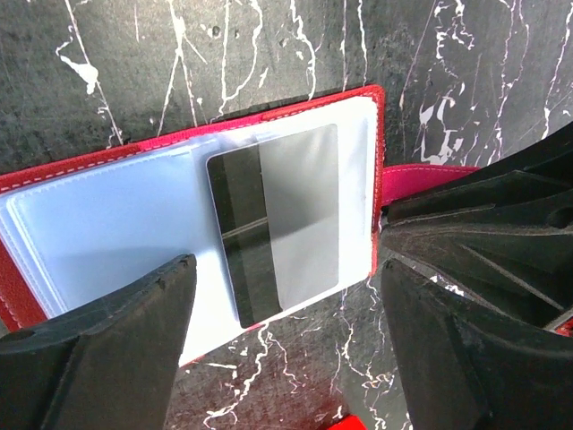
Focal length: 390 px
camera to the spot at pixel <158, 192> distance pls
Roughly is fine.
Estimated at 13 cm.
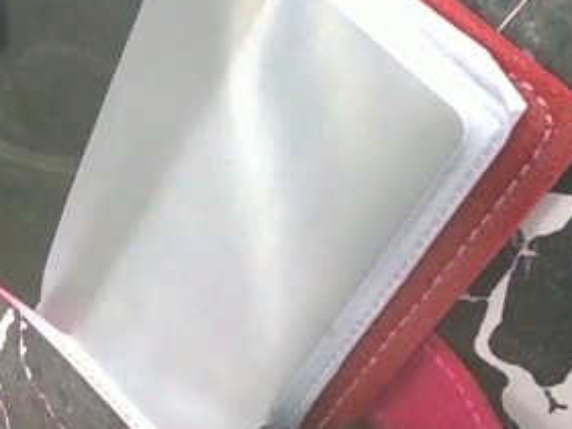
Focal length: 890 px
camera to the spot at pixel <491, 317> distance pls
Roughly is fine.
Estimated at 13 cm.
